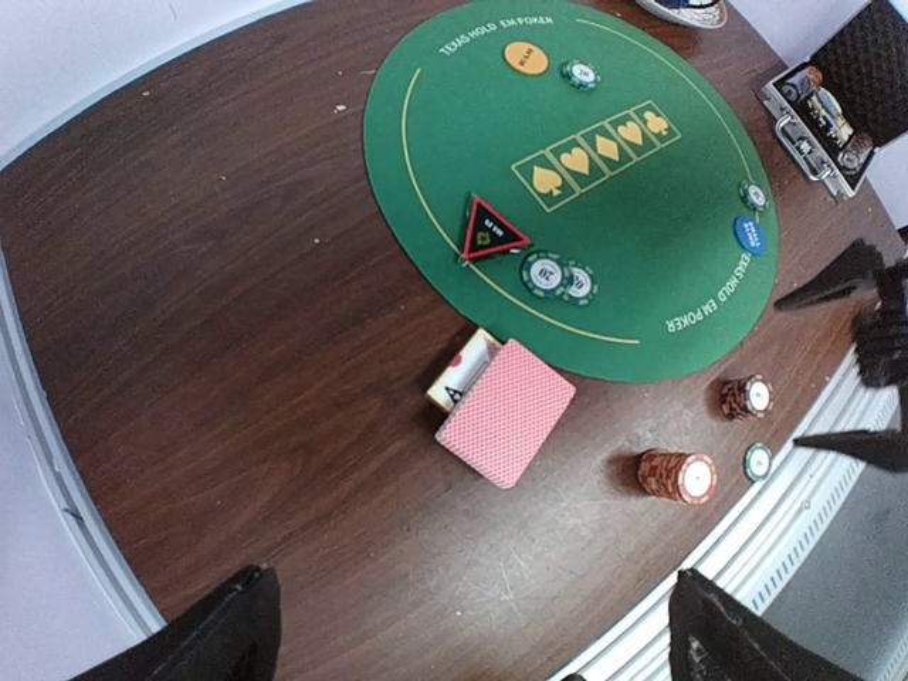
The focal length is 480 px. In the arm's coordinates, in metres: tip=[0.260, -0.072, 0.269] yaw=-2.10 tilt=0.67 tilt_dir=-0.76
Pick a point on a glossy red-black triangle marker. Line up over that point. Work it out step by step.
Glossy red-black triangle marker: pixel (493, 234)
Where the gripper would land: (406, 503)
Offset right in the image ≈ 0.063 m
Offset up in the image ≈ 0.215 m
Image right, in the arm's axes = (cos(yaw), sin(yaw)) = (cos(-2.10), sin(-2.10)) = (-0.505, -0.863)
Image up, in the arm's axes = (-sin(yaw), cos(yaw)) = (0.863, -0.505)
Move = offset right * image right + offset up * image up = 0.063 * (-0.505, -0.863) + 0.215 * (0.863, -0.505) = (0.154, -0.163) m
New position = tip + move = (0.260, -0.072) + (0.154, -0.163) = (0.414, -0.235) m
Length of the move = sqrt(0.154^2 + (-0.163)^2) = 0.224 m
Lined up before moving (within 0.02 m)? 0.224 >= 0.02, so no
